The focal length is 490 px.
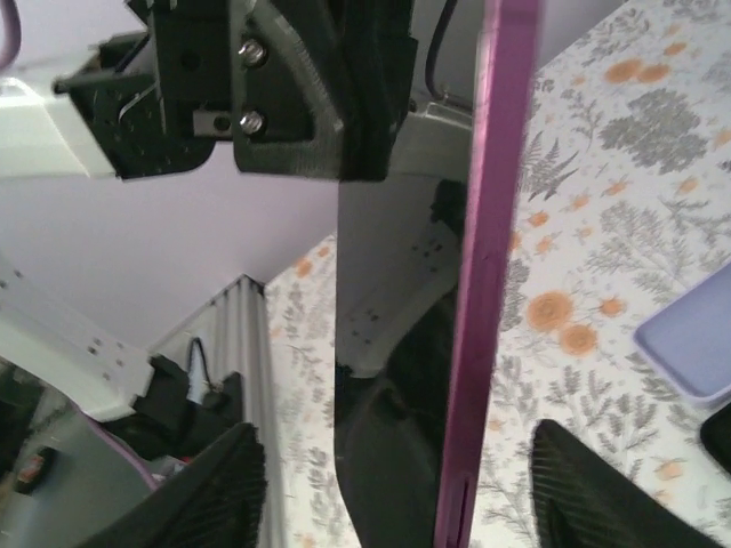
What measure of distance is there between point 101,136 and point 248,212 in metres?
0.51

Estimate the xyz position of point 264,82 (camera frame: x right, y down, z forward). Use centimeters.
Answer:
(-3.0, -5.8, 15.0)

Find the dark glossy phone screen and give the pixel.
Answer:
(396,445)

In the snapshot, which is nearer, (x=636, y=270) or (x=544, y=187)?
(x=636, y=270)

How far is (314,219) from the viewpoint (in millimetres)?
800

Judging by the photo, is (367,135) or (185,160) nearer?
(367,135)

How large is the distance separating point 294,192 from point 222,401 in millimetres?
325

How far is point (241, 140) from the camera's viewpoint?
0.525 feet

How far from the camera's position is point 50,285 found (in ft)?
2.55

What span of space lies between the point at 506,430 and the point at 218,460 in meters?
0.35

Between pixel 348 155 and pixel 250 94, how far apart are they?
6.5cm

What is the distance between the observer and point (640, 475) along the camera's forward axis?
0.31 m

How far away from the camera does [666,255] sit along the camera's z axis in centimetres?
38.9

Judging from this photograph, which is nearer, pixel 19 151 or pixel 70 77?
pixel 70 77

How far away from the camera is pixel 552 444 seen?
79 mm

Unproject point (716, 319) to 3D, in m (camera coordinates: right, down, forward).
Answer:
(0.249, 0.032, 0.332)

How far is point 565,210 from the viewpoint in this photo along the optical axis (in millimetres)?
484

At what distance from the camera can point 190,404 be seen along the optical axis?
0.55 meters
